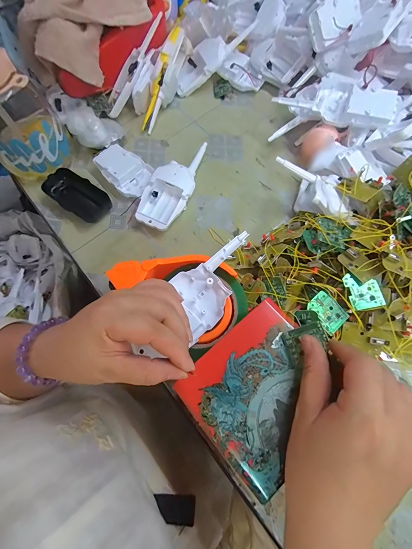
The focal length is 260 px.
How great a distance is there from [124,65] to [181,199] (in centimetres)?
27.3

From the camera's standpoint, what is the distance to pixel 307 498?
15.7 centimetres

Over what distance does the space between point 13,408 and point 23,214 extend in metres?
0.471

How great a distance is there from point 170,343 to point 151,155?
364mm

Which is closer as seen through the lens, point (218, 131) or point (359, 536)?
point (359, 536)

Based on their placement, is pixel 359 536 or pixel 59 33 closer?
pixel 359 536

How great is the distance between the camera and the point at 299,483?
163 mm

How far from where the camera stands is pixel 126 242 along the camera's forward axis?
37.7 cm

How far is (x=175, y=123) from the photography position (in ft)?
1.513

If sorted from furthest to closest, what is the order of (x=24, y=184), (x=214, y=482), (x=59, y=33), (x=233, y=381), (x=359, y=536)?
(x=24, y=184) → (x=59, y=33) → (x=214, y=482) → (x=233, y=381) → (x=359, y=536)

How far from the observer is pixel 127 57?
43.6cm

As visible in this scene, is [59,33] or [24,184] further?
[24,184]

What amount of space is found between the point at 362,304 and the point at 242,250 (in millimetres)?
154

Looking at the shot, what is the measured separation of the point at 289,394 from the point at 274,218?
25.0cm

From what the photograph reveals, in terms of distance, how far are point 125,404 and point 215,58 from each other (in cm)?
56.8

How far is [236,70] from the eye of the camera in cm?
46.1

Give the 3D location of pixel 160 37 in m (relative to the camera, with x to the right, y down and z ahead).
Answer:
(-0.073, -0.381, 0.419)

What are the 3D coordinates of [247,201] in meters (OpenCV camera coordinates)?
(0.063, -0.111, 0.396)

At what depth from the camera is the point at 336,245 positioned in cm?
30.3

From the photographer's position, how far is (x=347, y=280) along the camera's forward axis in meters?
0.295

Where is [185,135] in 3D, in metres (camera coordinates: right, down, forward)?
(-0.036, -0.241, 0.453)

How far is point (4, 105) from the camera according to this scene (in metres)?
0.449

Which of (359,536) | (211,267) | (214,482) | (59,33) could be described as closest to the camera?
(359,536)
